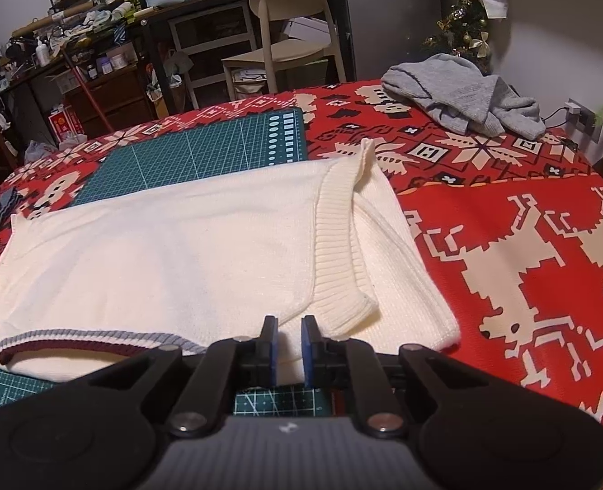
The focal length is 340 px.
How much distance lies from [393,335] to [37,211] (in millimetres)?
469

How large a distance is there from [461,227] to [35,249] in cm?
38.7

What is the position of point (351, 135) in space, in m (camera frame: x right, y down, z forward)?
(0.055, -0.118, 0.348)

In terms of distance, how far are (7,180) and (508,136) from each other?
2.888 ft

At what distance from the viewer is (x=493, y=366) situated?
148 millimetres

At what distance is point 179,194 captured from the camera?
28.5cm

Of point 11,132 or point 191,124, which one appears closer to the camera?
point 191,124

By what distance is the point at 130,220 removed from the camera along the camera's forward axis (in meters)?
0.266

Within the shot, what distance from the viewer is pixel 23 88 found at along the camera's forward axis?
61.07 inches

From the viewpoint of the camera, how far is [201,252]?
8.80 inches

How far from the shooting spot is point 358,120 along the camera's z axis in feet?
1.254

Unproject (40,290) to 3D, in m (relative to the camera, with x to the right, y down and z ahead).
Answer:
(-0.222, 0.040, 0.220)

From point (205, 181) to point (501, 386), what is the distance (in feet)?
0.946

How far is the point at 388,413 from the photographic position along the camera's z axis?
0.057 meters

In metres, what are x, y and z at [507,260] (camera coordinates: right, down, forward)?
(0.139, 0.011, 0.195)

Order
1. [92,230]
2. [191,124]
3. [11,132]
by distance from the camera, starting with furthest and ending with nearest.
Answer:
[11,132]
[191,124]
[92,230]

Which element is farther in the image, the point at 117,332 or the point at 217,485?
the point at 117,332

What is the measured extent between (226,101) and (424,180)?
6.067 ft

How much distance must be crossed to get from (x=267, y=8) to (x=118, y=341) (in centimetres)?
106.1

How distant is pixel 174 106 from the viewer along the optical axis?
5.075 feet

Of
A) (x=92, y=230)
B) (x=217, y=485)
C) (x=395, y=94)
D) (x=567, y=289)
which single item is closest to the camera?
(x=217, y=485)

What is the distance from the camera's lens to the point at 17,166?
1.496 metres

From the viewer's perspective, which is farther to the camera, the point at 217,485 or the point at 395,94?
the point at 395,94
